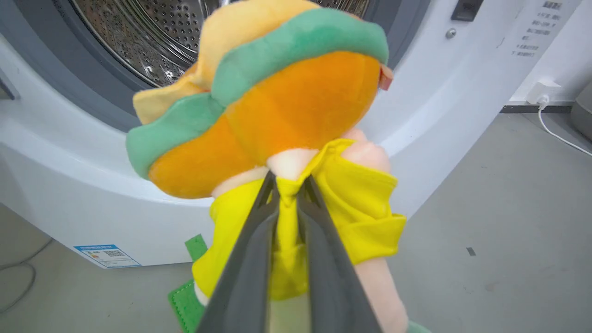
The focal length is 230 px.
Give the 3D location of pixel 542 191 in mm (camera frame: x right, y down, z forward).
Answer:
(808, 97, 688)

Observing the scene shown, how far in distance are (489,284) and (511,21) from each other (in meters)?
0.567

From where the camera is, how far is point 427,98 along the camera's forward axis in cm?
25.1

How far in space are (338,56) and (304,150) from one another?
4.0 cm

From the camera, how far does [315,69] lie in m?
0.087

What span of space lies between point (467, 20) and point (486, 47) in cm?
3.3

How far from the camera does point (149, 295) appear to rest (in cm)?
44.4

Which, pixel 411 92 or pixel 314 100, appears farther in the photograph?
pixel 411 92

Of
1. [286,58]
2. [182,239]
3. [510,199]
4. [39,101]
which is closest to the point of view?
[286,58]

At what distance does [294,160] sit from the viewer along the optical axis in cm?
9.8

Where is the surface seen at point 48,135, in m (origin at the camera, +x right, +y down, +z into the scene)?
(-0.257, -0.027, 0.226)

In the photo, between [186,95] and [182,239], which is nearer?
[186,95]

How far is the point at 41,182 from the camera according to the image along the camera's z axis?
248 millimetres

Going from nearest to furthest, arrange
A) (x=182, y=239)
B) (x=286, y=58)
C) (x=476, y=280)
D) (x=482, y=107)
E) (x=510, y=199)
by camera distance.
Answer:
(x=286, y=58) → (x=482, y=107) → (x=182, y=239) → (x=476, y=280) → (x=510, y=199)

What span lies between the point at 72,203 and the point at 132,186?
84 millimetres

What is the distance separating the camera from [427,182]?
0.346 meters

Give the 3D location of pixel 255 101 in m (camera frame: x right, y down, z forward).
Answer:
(-0.015, -0.024, 0.090)

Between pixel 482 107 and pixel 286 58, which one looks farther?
pixel 482 107

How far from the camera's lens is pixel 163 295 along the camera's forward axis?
0.445m

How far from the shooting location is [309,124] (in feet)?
0.315

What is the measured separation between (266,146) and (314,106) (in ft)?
0.088

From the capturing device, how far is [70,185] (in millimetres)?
256

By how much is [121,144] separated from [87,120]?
1.55 inches
